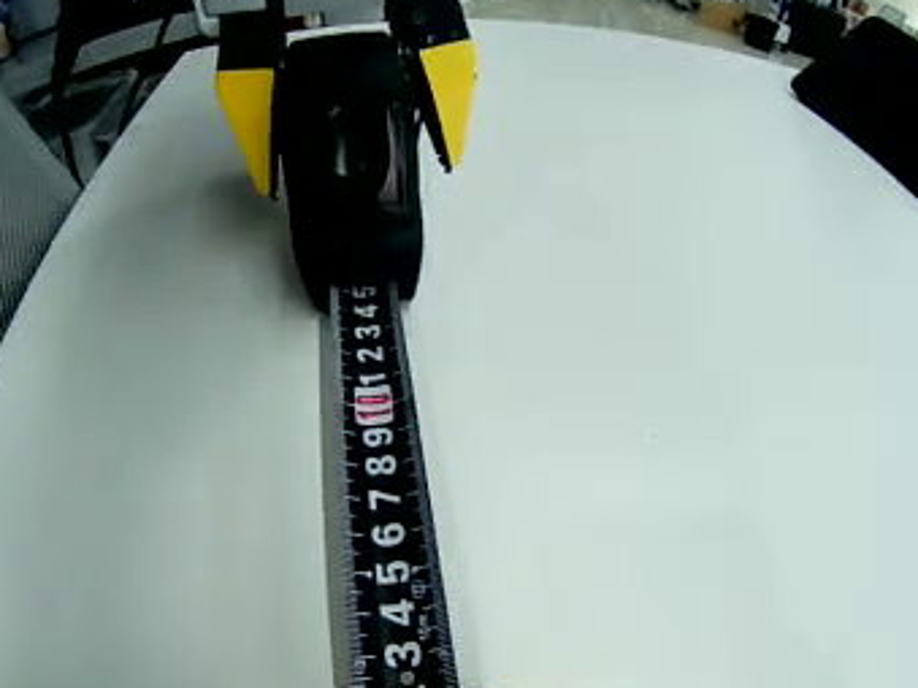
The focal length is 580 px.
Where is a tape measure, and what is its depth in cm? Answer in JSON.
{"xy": [404, 673], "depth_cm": 12.0}
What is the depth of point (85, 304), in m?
0.213
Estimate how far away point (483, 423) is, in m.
0.173
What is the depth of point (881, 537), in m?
0.142
